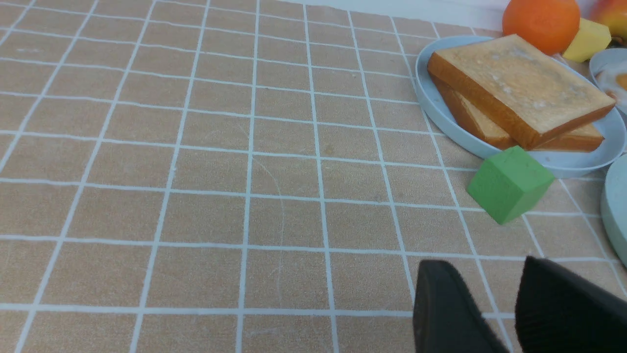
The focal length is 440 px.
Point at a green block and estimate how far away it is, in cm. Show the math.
Position in the image: (509, 183)
Endpoints: (486, 211), (531, 157)
Size in pixels = sqrt((531 - 486)^2 + (211 - 157)^2) = 70 px
Real size: about 4.8 cm
Distance = focal length * real size / size in pixels = 440 * 4.8 / 70 = 30.2 cm
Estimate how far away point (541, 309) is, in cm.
10.3
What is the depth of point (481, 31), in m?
0.511
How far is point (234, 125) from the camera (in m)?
0.324
